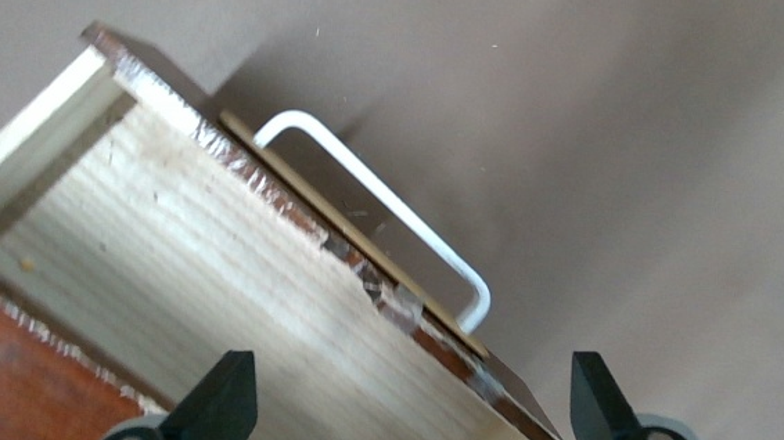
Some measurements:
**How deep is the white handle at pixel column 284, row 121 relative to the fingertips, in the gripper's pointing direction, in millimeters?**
273 millimeters

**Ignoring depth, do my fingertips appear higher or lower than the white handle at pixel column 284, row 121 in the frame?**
lower

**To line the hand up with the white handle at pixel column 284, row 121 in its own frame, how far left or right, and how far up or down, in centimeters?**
left: 12.1 centimeters; up: 7.7 centimeters

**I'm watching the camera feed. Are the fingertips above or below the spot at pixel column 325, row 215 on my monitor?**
below

